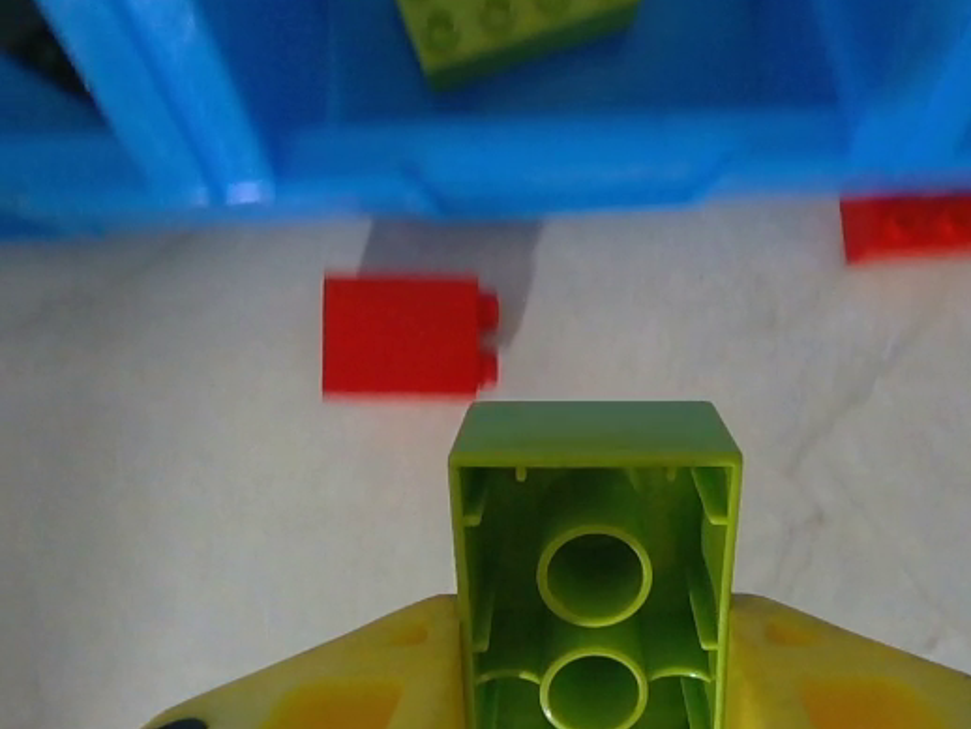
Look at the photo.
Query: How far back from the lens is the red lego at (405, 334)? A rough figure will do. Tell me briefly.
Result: Depth: 18 centimetres.
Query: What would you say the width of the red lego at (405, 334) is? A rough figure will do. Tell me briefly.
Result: About 4 centimetres, judging by the image.
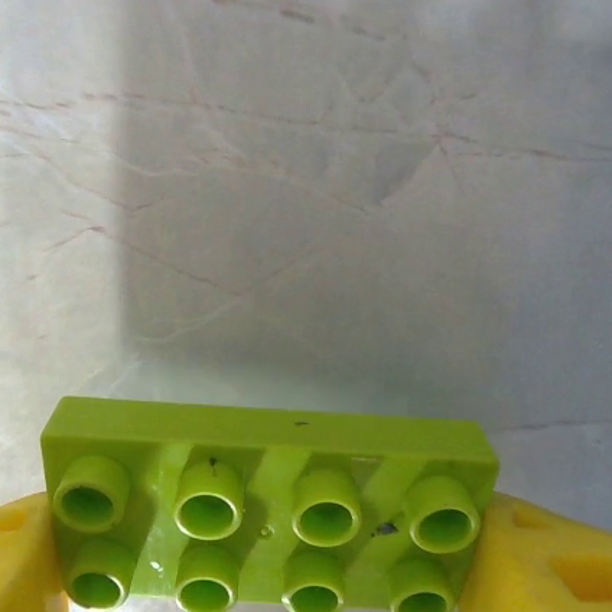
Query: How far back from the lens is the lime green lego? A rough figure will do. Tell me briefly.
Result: Depth: 8 centimetres.
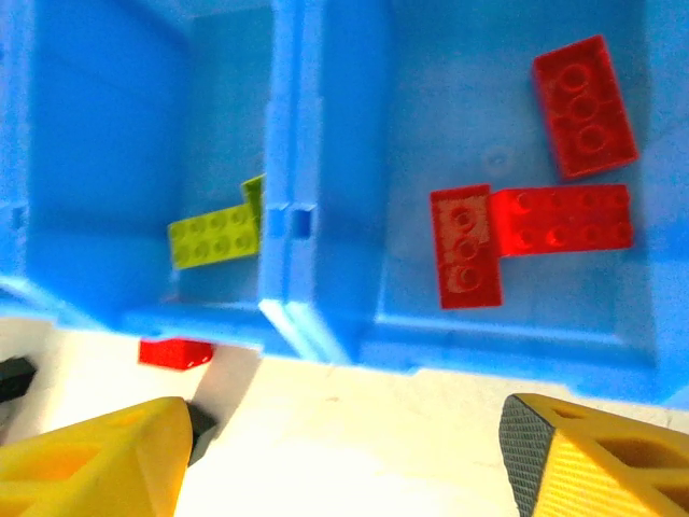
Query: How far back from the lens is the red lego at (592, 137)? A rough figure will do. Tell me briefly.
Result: Depth: 21 centimetres.
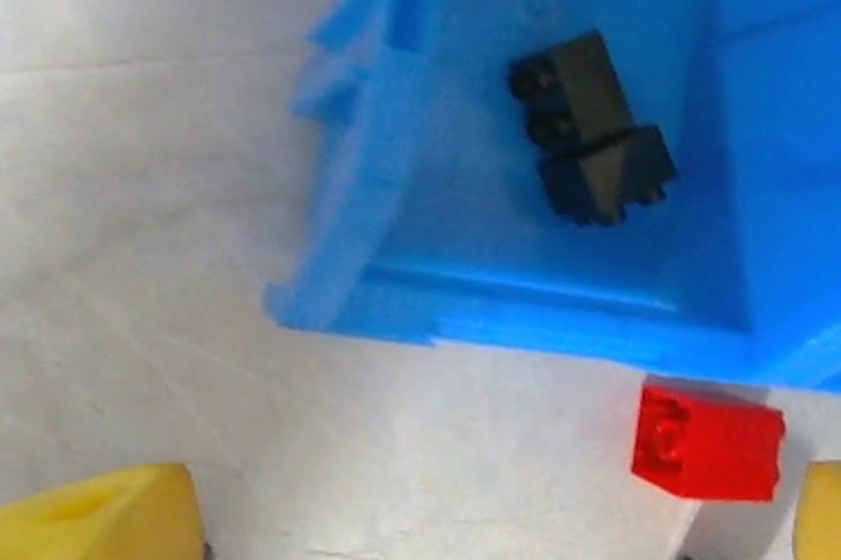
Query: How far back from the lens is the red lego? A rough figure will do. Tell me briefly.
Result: Depth: 29 centimetres.
